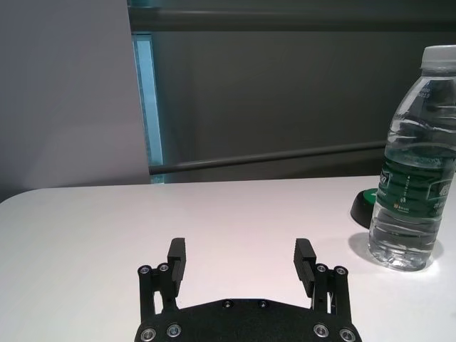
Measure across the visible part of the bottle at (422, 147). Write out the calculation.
Real span ≈ 22.0 cm
Opposite edges: (399, 269), (442, 45)
Span in pixels = √((442 − 399)² + (269 − 45)²) = 228 px
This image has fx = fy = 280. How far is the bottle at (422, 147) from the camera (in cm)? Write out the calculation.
Distance from the camera = focal length × real span ÷ span in pixels = 280 × 22.0 ÷ 228 = 27.0 cm
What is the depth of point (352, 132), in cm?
94.2
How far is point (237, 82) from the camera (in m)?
0.82
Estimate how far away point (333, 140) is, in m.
0.94
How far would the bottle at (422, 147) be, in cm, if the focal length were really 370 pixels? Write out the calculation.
Distance from the camera = focal length × real span ÷ span in pixels = 370 × 22.0 ÷ 228 = 35.7 cm
